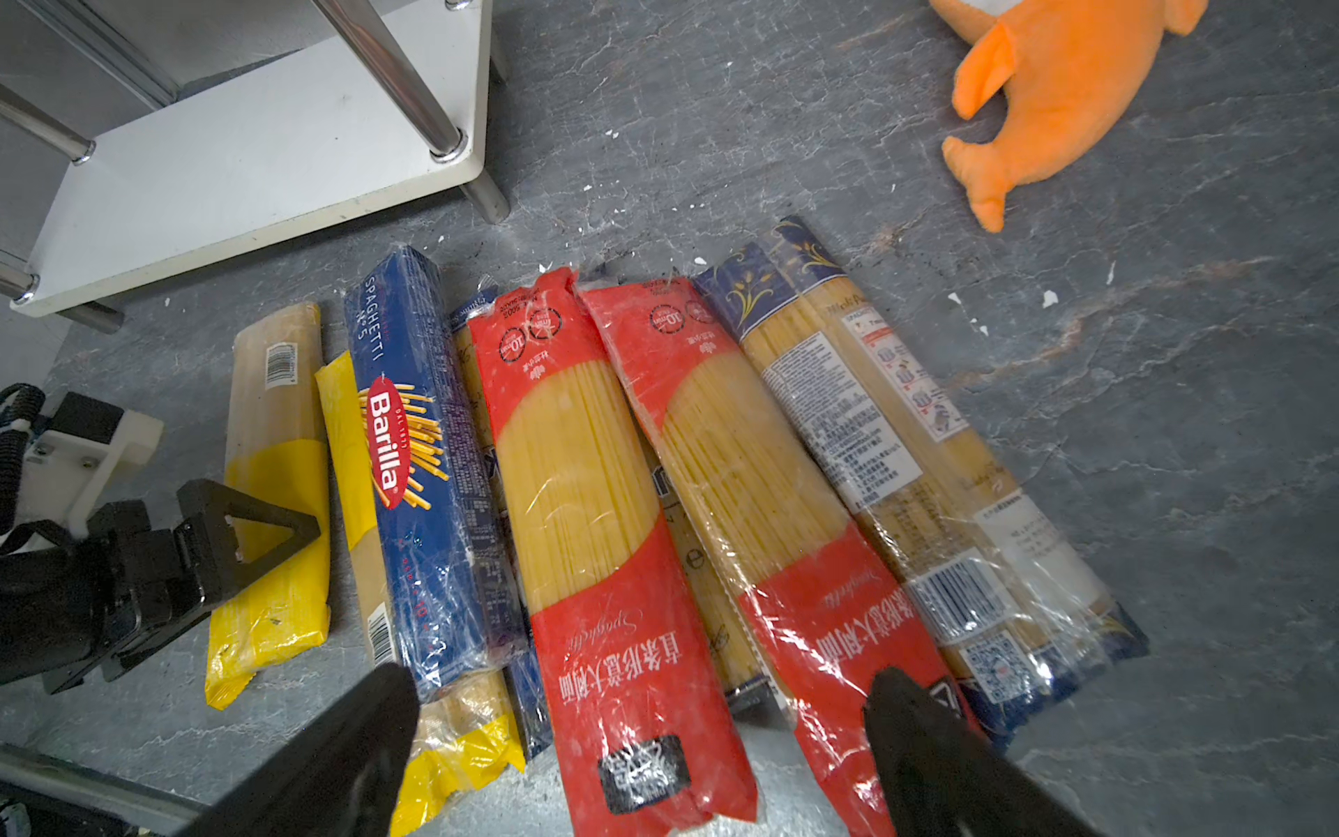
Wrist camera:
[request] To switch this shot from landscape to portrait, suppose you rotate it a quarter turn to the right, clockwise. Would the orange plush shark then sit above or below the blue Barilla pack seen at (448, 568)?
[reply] below
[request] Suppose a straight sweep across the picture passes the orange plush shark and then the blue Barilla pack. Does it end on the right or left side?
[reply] left
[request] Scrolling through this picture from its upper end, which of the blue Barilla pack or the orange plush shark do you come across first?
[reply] the orange plush shark
